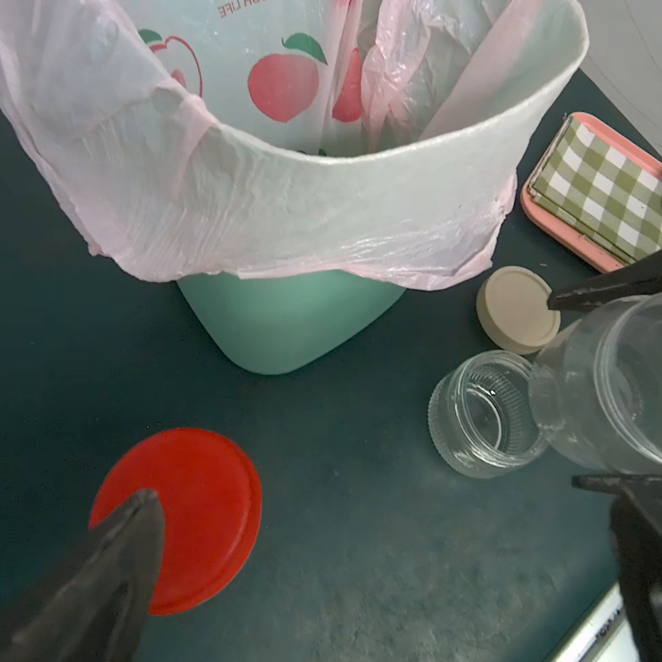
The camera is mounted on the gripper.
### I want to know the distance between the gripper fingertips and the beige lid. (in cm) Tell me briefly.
Estimated at 35.7 centimeters.

